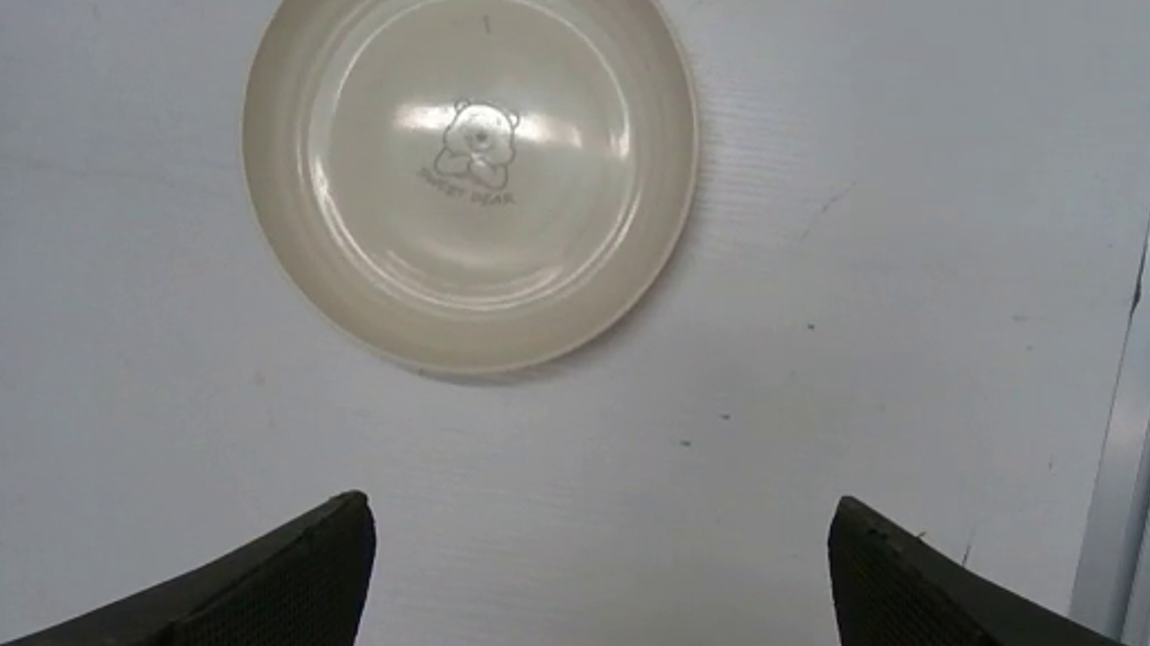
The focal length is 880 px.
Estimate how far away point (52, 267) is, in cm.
41.2
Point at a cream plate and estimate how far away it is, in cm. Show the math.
Position in the image: (473, 133)
Edge pixels: (268, 238), (673, 37)
Size in pixels = sqrt((673 - 268)^2 + (238 - 37)^2) = 452 px
Physical size ≈ 20.1 cm
Depth = focal length * physical size / size in pixels = 880 * 20.1 / 452 = 39.1 cm
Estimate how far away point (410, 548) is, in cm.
42.1
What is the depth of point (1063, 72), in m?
0.39
